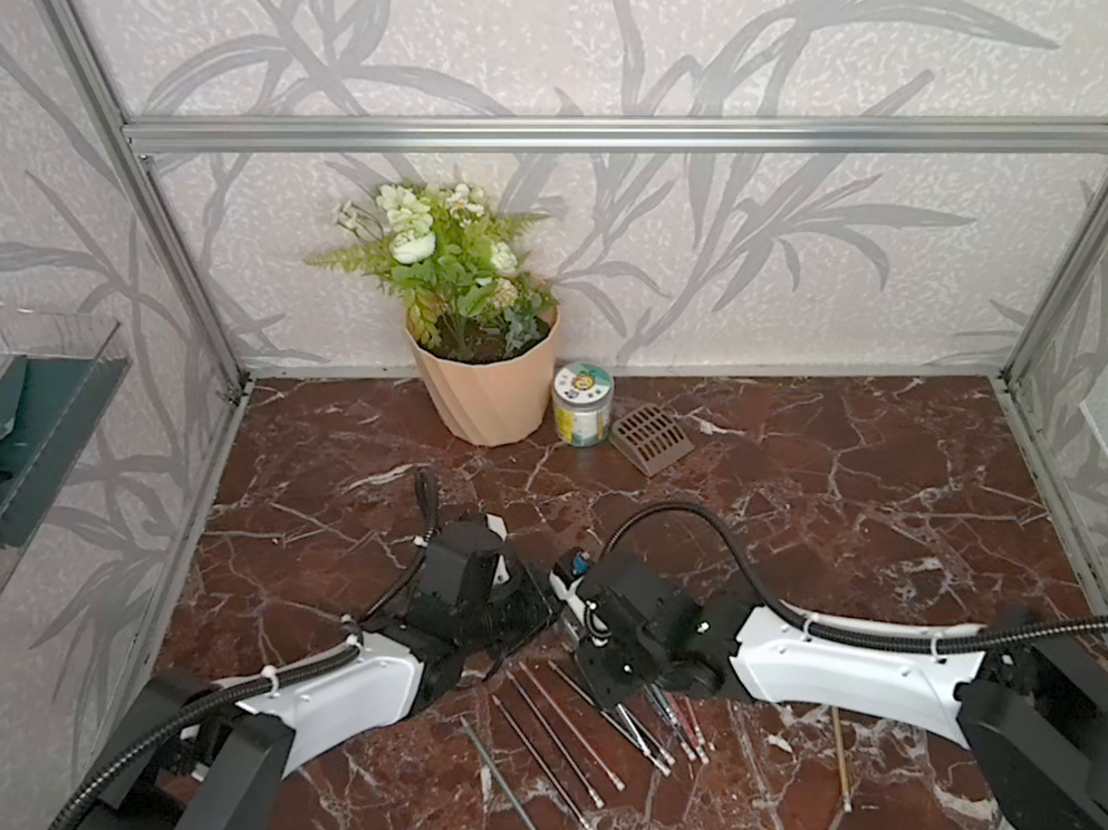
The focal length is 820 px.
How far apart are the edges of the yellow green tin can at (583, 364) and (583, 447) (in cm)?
11.5
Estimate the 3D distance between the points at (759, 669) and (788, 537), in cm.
47.5
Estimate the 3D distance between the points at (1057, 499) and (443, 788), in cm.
89.3
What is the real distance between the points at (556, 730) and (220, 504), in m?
0.545
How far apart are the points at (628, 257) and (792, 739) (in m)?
0.643
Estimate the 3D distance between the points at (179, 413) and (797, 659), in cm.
92.5
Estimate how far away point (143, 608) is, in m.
1.038
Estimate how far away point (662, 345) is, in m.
1.238
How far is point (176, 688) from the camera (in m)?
0.478
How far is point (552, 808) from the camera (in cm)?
84.0
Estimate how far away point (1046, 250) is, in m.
1.112
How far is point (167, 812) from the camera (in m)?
0.467
